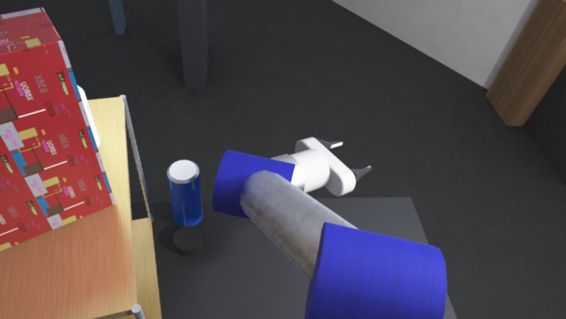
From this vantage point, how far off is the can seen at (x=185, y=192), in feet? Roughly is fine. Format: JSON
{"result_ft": 2}
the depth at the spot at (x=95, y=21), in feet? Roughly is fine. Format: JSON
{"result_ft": 9}
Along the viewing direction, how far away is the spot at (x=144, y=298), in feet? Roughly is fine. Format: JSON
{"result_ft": 2}
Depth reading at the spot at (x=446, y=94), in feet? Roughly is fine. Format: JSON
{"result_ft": 8}
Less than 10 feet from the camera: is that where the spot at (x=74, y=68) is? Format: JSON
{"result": true}
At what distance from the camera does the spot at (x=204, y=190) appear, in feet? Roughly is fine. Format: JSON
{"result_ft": 6}
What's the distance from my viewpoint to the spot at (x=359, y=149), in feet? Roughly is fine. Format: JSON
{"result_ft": 7}
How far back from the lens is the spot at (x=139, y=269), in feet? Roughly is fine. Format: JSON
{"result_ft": 2}
